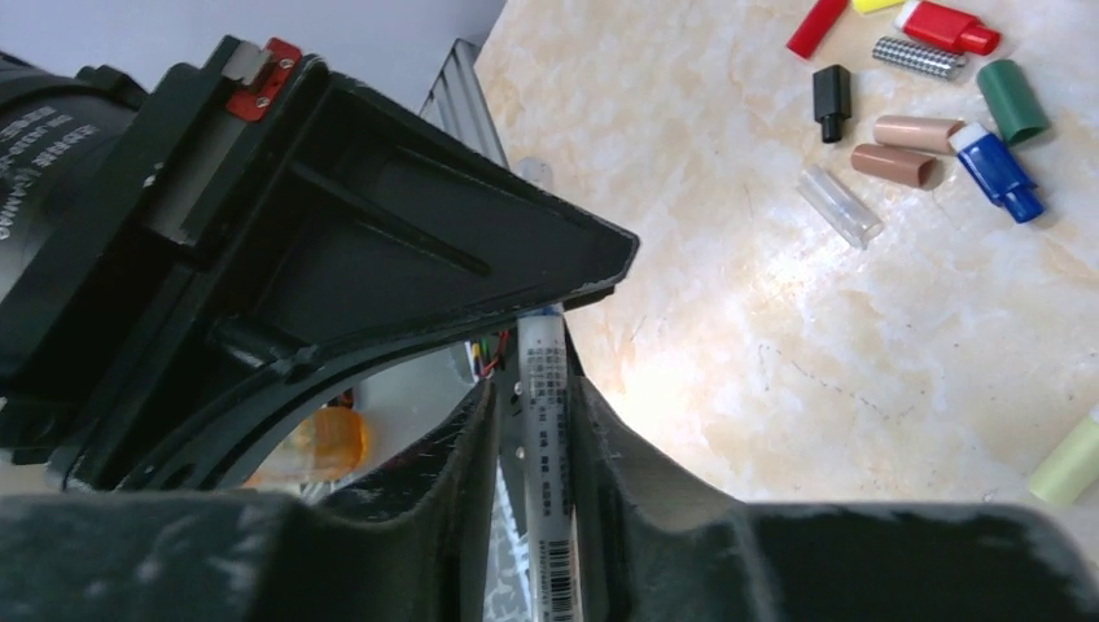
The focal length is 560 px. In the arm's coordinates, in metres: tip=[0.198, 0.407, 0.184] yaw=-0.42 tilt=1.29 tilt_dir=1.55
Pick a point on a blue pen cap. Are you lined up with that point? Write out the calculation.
Blue pen cap: pixel (986, 158)
Spot straight below the gripper: (534, 392)
Gap right in the picture ≈ 0.072 m
Gap up in the picture ≈ 0.088 m
Picture right, in the arm's axes = (cos(yaw), sin(yaw)) = (cos(-0.42), sin(-0.42)) = (0.913, -0.408)
Picture up, in the arm's axes = (-sin(yaw), cos(yaw)) = (0.408, 0.913)
Move = gap right × picture right + gap up × picture up = 0.072 × (0.913, -0.408) + 0.088 × (0.408, 0.913) = (0.102, 0.051) m
Goal = tip + move = (0.198, 0.407) + (0.102, 0.051) = (0.300, 0.458) m
Distance to move = √(0.102² + 0.051²) = 0.114 m
Lined up (within 0.02 m)? 0.114 ≥ 0.02, so no
